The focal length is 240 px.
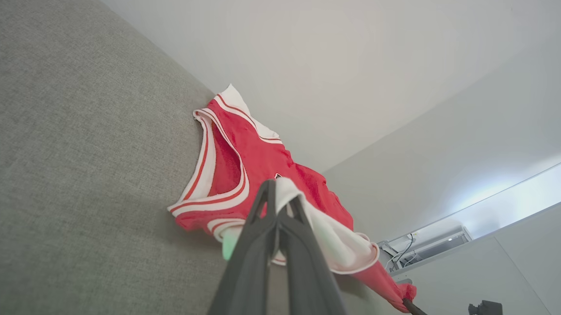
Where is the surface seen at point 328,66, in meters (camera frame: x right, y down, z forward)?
(0.121, -0.232, 0.589)

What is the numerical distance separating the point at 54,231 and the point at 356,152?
79.7 centimetres

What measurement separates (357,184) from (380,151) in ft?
0.606

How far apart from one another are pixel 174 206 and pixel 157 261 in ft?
0.147

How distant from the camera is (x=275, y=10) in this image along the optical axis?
48.5 cm

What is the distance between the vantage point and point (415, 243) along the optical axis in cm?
156.2

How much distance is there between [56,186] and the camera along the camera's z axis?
14.9cm

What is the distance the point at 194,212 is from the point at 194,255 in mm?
36

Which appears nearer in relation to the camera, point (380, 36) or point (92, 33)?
point (92, 33)

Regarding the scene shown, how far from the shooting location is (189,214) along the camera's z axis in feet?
0.656

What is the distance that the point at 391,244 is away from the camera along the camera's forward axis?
1494 millimetres

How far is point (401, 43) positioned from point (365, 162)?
41.5cm

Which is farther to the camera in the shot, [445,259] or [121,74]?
[445,259]

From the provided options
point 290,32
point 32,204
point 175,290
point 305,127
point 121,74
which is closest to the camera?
point 32,204

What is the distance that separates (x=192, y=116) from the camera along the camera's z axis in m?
0.299

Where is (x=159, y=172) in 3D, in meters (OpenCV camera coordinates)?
(-0.110, 0.013, 0.215)

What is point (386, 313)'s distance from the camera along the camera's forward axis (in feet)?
1.549

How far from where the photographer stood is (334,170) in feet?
2.890

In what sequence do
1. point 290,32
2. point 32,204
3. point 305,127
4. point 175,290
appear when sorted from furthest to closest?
point 305,127
point 290,32
point 175,290
point 32,204

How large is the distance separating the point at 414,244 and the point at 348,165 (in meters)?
1.094

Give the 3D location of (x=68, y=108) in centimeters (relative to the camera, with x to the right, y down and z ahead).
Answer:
(-16.7, -3.9, 17.9)

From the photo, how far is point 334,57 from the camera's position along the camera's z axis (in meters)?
0.574

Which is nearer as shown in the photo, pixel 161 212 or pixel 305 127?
pixel 161 212
